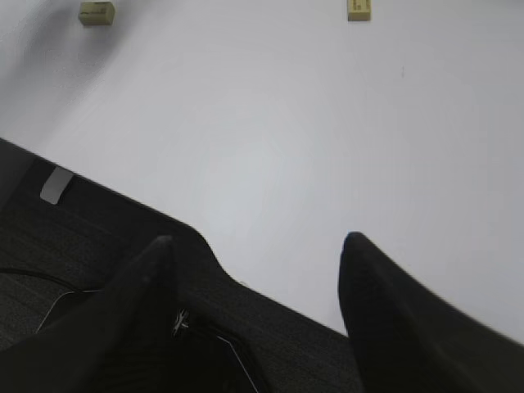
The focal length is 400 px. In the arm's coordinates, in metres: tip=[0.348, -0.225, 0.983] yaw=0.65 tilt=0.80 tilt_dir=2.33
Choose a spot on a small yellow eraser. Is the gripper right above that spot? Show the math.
Small yellow eraser: at (357, 14)
Where the gripper would land: (286, 308)
Offset right in the picture ~ 0.079 m
Offset up in the picture ~ 0.270 m
Picture right, in the arm's axes = (cos(yaw), sin(yaw)) = (cos(0.65), sin(0.65)) = (0.796, 0.605)
Picture up, in the arm's axes = (-sin(yaw), cos(yaw)) = (-0.605, 0.796)
Move = offset right * picture right + offset up * picture up = 0.079 * (0.796, 0.605) + 0.270 * (-0.605, 0.796) = (-0.100, 0.263) m
Goal = tip + move = (0.348, -0.225) + (-0.100, 0.263) = (0.248, 0.038) m
Length of the move = sqrt((-0.100)**2 + 0.263**2) = 0.281 m
Lined up (within 0.02 m)? 0.281 >= 0.02, so no
